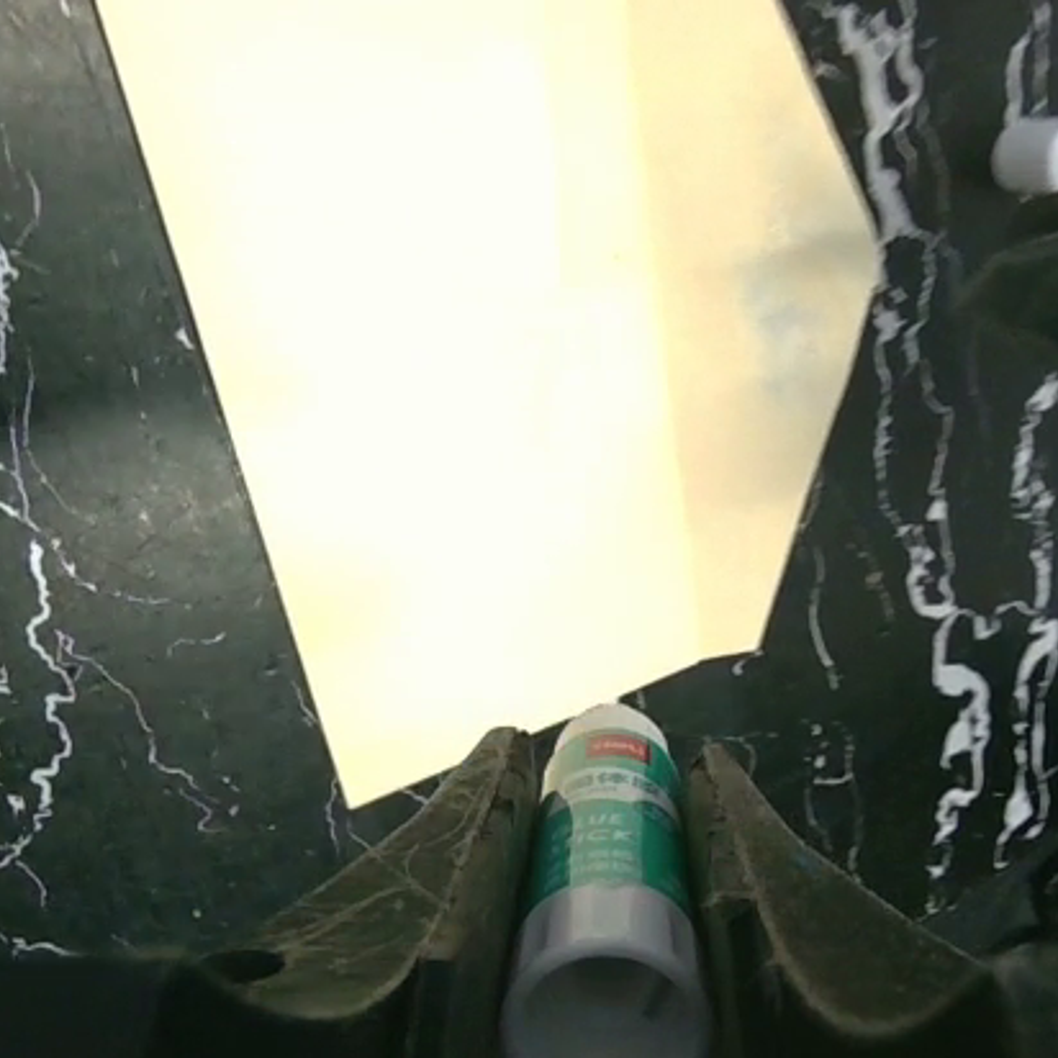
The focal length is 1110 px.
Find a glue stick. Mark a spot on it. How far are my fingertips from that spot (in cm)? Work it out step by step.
Where the fingertips would meet: at (609, 759), depth ≈ 14.9 cm
Glue stick: at (604, 1002), depth ≈ 10.2 cm
Ahead = object depth − fingertip depth = 10.2 − 14.9 = -4.7 cm
Right of the fingertips ≈ 0.0 cm
Down from the fingertips ≈ 1.7 cm
Total distance = √(ahead² + right² + down²) = √((-4.7)² + 0.0² + 1.7²) = 5.0 cm
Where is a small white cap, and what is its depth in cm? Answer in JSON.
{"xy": [1043, 160], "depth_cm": 31.6}
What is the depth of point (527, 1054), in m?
0.101
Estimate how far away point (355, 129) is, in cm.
23.3
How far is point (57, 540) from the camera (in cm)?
23.3
